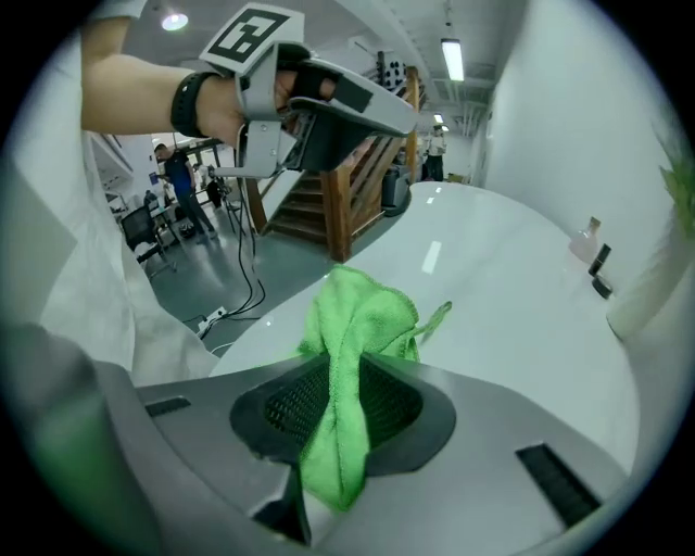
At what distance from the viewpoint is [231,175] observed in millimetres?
113

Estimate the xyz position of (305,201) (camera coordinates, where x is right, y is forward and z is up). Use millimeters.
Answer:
(-544, 2020, 986)

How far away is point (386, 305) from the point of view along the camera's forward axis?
0.120m

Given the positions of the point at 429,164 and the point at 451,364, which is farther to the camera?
the point at 429,164

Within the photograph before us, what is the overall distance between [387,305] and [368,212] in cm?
191.5

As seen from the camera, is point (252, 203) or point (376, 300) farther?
point (252, 203)

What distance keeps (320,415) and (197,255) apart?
293.2 centimetres

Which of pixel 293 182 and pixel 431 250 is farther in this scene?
pixel 293 182

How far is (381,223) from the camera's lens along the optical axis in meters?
2.132

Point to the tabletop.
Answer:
(512, 292)

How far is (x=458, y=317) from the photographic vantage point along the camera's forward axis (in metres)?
0.140

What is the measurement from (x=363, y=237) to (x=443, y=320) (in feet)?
5.921

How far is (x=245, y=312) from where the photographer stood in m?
1.186

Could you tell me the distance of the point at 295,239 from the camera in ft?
6.383

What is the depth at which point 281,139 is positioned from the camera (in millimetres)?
109

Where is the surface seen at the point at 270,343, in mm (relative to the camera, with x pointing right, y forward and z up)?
(-71, 138, -64)

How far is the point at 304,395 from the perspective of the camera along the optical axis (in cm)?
7.7

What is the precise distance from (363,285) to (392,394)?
0.273 feet
